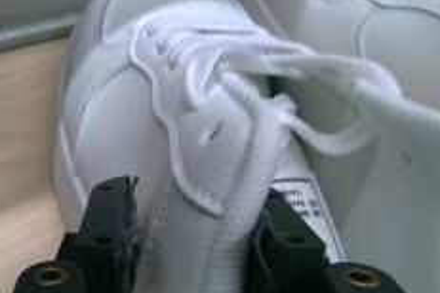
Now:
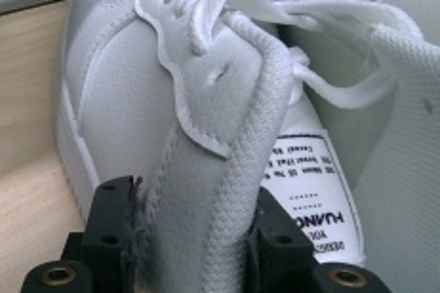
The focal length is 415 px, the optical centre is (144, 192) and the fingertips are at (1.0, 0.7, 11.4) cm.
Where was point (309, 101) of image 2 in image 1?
[297, 145]
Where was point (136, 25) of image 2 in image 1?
[130, 72]
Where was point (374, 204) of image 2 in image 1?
[360, 246]
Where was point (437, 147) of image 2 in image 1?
[417, 195]
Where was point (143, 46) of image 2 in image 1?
[138, 93]
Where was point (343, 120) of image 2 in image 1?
[329, 166]
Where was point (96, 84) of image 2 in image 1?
[92, 127]
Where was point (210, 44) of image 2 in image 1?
[203, 101]
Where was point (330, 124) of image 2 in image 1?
[317, 168]
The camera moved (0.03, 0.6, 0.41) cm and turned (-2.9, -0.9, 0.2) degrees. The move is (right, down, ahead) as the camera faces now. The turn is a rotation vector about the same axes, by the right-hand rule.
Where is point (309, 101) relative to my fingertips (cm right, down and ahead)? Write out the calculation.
In image 1: (297, 145)
Lens distortion: small
Corrected for the turn = (297, 145) rotated by (2.9, 0.9, -0.2) degrees = (305, 123)
Disparity in y = 123 - 101 = 22 px
Pixels from centre = 123 - 192 = -69 px
Depth = (focal length × move down - pixels from centre × move ahead) / disparity = (415 × 0.6 - (-69) × 0.41) / 22 = (249 - (-28.29)) / 22 = 277.29 / 22 = 12.6 cm
Right of the camera = (x - centre x) × depth / focal length = (309 - 144) × 12.6 / 415 = 5.0 cm
Down from the camera = (y - centre y) × depth / focal length = (101 - 192) × 12.6 / 415 = -2.8 cm
From the fingertips = (right, down, depth) - fingertips = (5.0, -2.8, 12.6) - (1.0, 0.7, 11.4) = (4.0, -3.5, 1.2) cm
Between the fingers? no
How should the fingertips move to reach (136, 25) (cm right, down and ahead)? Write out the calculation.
In image 1: (130, 72)
Lens distortion: small
Corrected for the turn = (130, 72) rotated by (2.9, 0.9, -0.2) degrees = (136, 49)
Disparity in y = 49 - 25 = 24 px
Pixels from centre = 49 - 192 = -143 px
Depth = (focal length × move down - pixels from centre × move ahead) / disparity = (415 × 0.6 - (-143) × 0.41) / 24 = (249 - (-58.63)) / 24 = 307.63 / 24 = 12.8 cm
Right of the camera = (x - centre x) × depth / focal length = (136 - 144) × 12.8 / 415 = -0.2 cm
Down from the camera = (y - centre y) × depth / focal length = (25 - 192) × 12.8 / 415 = -5.2 cm
From the fingertips = (right, down, depth) - fingertips = (-0.2, -5.2, 12.8) - (1.0, 0.7, 11.4) = (-1.2, -5.9, 1.4) cm
Between the fingers? no
